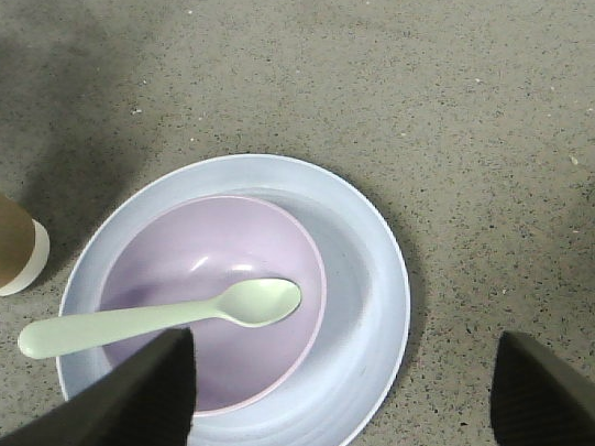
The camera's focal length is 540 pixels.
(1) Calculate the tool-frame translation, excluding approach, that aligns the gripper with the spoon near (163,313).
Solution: Left by 0.106 meters, down by 0.087 meters.
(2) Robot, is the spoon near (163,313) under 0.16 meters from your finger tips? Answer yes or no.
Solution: No.
